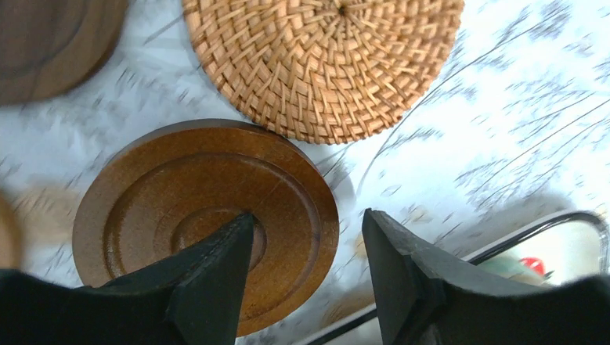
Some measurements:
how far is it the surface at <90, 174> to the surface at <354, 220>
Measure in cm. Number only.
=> 11.7
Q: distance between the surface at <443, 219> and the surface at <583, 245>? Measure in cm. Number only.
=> 10.7
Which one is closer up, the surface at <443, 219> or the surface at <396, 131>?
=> surface at <396, 131>
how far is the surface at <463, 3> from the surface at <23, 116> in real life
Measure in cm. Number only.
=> 16.7
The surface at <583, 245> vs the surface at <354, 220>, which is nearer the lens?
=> surface at <354, 220>
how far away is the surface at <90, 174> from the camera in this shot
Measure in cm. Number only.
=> 13.2
